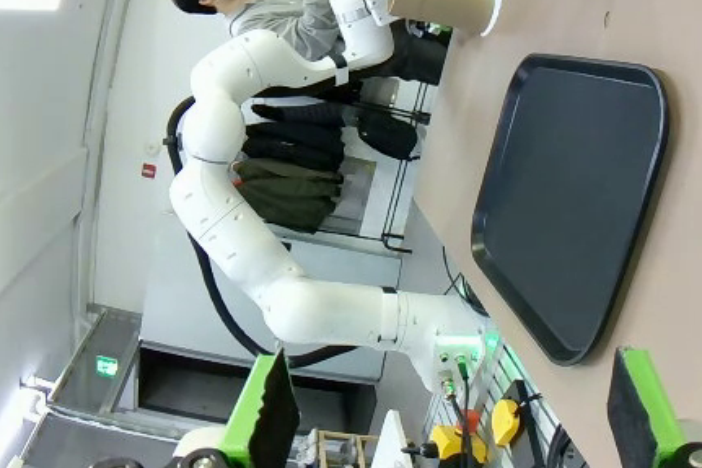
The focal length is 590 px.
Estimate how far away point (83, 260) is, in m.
3.909
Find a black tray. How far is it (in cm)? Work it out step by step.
Location: (583, 123)
Endpoints: (528, 330), (602, 62)
Size in pixels = √((602 − 528)² + (330 − 62)²) = 278 px
True size ≈ 26.4 cm
Depth = focal length × true size ÷ size in pixels = 590 × 26.4 ÷ 278 = 56.0 cm
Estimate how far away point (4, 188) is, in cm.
259.8
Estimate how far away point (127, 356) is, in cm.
438.4
